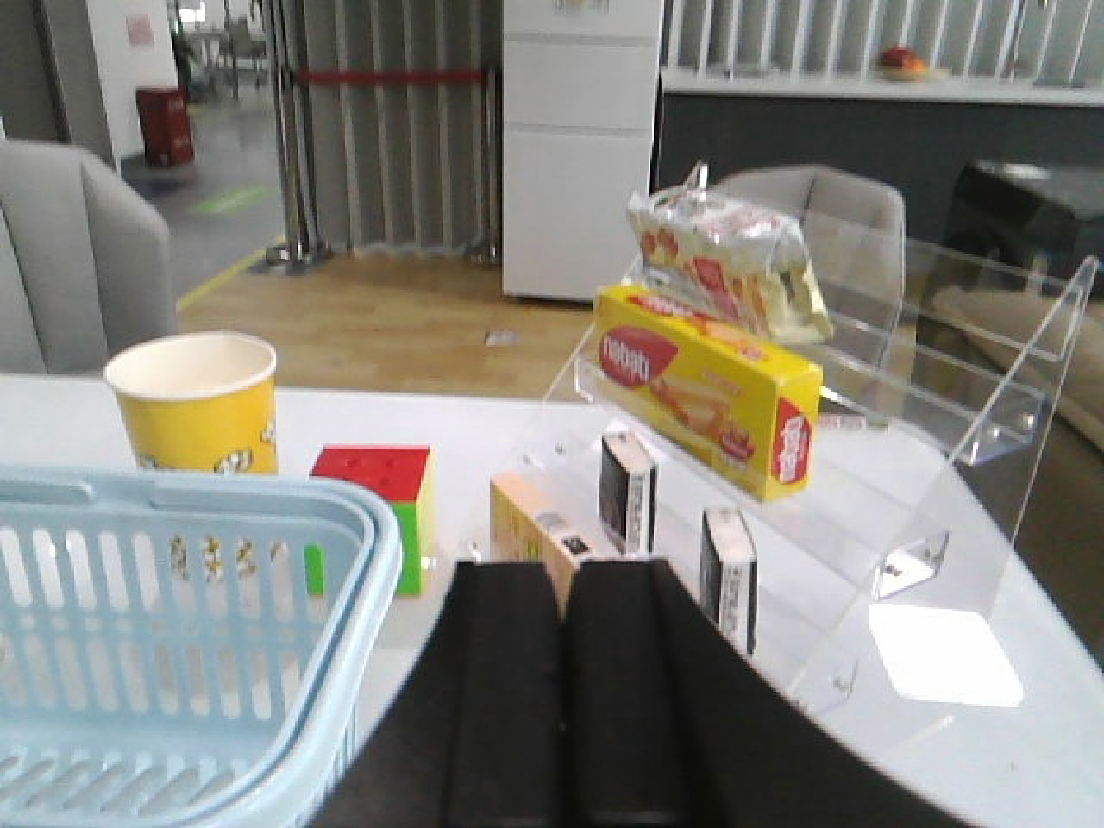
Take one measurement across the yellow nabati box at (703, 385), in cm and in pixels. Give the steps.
Actual span ~ 9.0 cm
Edges: (678, 443), (730, 325)
Apparent span = sqrt((730 - 678)**2 + (443 - 325)**2) = 129 px
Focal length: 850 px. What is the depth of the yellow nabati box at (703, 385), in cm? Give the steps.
Depth = focal length * actual span / apparent span = 850 * 9.0 / 129 = 59.3 cm
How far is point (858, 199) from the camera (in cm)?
149.3
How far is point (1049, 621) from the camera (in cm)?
67.0
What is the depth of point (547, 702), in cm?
8.6
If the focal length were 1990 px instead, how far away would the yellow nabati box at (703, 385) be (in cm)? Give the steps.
Depth = focal length * actual span / apparent span = 1990 * 9.0 / 129 = 138.8 cm
